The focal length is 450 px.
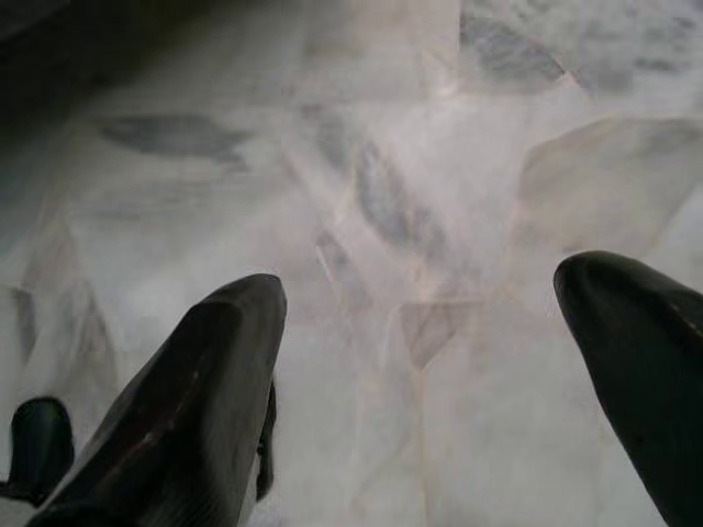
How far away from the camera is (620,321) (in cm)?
7.9

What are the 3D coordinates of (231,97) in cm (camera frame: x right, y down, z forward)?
(-20.6, -27.5, 75.1)

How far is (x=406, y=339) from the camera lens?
2.166 ft

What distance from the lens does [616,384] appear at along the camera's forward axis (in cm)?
8.1

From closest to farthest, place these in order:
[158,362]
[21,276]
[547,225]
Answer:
[158,362] < [21,276] < [547,225]

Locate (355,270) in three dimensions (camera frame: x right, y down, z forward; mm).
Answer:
(4, 17, 663)

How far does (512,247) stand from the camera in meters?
0.70

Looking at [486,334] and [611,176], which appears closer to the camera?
[486,334]

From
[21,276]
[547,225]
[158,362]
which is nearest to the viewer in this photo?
[158,362]

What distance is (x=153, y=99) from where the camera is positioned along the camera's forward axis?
2.640 feet

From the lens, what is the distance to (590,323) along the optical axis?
0.09 metres

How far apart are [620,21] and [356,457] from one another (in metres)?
0.87

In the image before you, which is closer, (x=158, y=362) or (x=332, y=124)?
(x=158, y=362)

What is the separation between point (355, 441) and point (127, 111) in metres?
0.70

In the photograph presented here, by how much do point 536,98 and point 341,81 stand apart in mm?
330

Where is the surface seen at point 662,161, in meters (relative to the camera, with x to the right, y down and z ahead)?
(0.551, -0.174, 0.788)

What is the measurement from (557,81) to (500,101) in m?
0.12

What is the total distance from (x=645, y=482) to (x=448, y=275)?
2.009 feet

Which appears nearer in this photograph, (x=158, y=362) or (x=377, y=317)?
(x=158, y=362)

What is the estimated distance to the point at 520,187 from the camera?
2.345 feet

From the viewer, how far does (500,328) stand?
0.68 meters

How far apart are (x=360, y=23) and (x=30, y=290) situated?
65.7 centimetres

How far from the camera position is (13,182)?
70.6 centimetres
